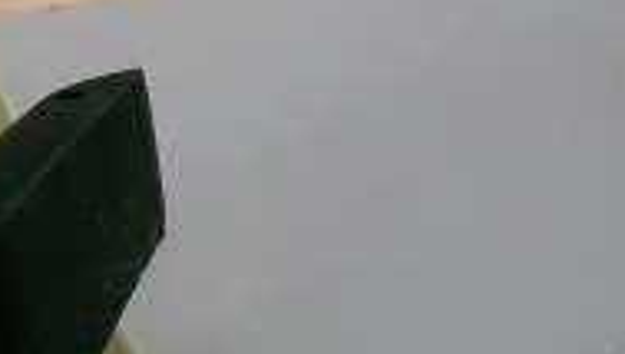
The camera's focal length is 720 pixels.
camera proximity the point at column 577, row 150 vs the point at column 163, row 306:
The point at column 163, row 306.
the point at column 461, row 107 depth from viewpoint:
37.4 cm.
the point at column 504, row 206 camera range:
33.1 cm.
range the point at column 461, row 107 to the point at column 504, row 206:
6.8 cm.
spatial distance the point at column 491, row 170 to the point at column 163, row 306:
16.5 cm.
spatial distance the point at column 418, row 239 to the point at column 577, row 150:
11.2 cm.
lens-to-point at column 418, row 239 distance:
31.3 cm.
the point at column 302, row 81 depth:
37.7 cm.
